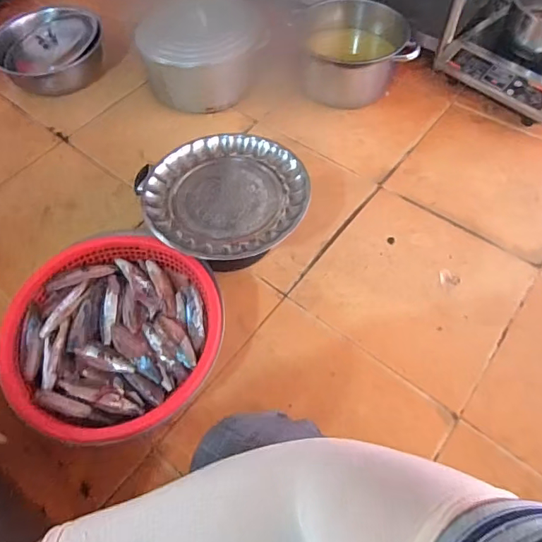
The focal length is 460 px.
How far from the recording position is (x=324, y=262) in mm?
1063

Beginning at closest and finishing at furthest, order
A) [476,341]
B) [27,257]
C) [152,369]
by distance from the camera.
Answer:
[152,369] < [476,341] < [27,257]

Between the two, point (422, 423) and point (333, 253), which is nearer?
point (422, 423)

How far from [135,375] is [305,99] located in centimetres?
91.9

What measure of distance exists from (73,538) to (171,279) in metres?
0.64

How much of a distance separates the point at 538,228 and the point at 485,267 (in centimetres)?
18.6

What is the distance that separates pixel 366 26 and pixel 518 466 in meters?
1.15

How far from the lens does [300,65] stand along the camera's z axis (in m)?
1.31

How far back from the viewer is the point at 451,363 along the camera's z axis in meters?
0.95

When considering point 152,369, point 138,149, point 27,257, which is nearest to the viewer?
point 152,369

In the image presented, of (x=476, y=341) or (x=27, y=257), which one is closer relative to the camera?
(x=476, y=341)

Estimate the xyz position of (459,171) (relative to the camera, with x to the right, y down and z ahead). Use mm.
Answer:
(477, -260, 1195)

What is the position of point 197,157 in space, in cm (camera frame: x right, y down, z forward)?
(-16.4, -25.3, 98.7)

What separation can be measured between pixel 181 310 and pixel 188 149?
35.7 cm

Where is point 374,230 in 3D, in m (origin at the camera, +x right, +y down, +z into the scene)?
(0.241, -0.101, 1.108)

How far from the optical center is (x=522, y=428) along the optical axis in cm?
90.7

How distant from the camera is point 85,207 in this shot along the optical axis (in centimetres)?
115.5

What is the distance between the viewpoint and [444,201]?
3.781 ft

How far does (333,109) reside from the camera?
4.403 ft

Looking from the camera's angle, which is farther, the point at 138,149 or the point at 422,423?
the point at 138,149

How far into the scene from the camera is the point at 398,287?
40.85 inches

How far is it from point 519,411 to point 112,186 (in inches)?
40.73

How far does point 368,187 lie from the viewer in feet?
3.85
